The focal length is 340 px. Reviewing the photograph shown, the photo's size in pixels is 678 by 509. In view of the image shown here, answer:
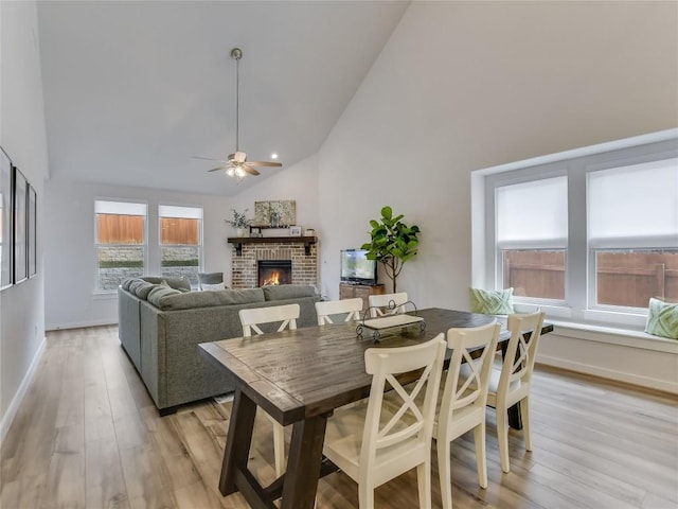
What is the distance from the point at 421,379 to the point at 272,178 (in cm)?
652

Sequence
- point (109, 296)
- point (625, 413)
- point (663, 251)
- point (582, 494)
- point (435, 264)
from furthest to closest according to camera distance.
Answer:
1. point (109, 296)
2. point (435, 264)
3. point (663, 251)
4. point (625, 413)
5. point (582, 494)

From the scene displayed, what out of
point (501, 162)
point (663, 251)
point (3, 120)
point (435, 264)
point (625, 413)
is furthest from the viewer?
point (435, 264)

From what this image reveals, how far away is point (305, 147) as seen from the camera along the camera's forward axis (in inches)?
269

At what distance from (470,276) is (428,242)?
797 millimetres

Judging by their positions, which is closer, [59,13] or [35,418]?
[35,418]

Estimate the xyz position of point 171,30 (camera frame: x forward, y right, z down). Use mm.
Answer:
(3777, -1869, -2494)

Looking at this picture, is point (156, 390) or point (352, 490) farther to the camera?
point (156, 390)

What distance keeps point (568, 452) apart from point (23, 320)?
179 inches

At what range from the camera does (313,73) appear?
518 centimetres

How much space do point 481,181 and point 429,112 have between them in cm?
123

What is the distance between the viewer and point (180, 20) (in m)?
3.72

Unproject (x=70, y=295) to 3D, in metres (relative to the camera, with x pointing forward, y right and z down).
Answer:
(5.78, -4.57, 0.69)

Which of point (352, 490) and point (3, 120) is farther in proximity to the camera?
point (3, 120)

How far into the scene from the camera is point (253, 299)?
10.5ft

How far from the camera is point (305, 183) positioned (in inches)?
282

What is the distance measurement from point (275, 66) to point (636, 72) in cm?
406

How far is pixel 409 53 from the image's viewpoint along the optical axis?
5008mm

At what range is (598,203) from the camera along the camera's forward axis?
12.0ft

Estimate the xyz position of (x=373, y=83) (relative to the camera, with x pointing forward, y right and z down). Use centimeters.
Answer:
(567, 58, -286)

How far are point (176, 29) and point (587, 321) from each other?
18.3ft

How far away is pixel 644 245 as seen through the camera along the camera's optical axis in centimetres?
336

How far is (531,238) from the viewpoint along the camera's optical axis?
420 cm
